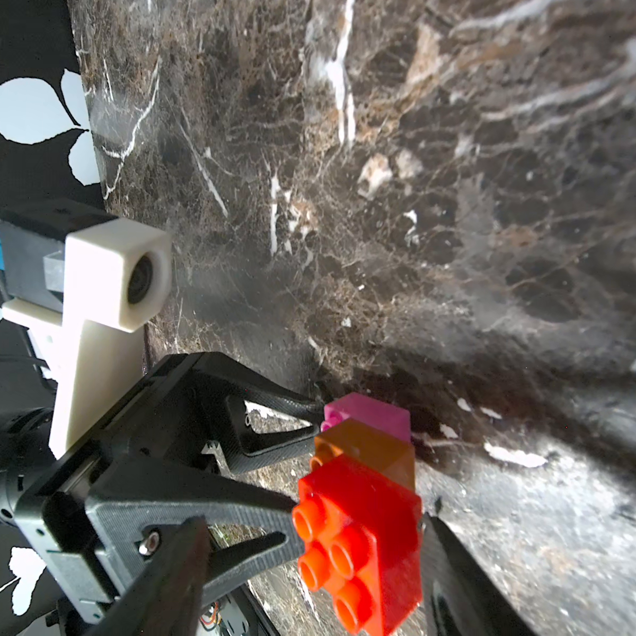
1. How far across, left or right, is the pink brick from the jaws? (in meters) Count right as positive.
0.029
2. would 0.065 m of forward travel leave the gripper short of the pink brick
no
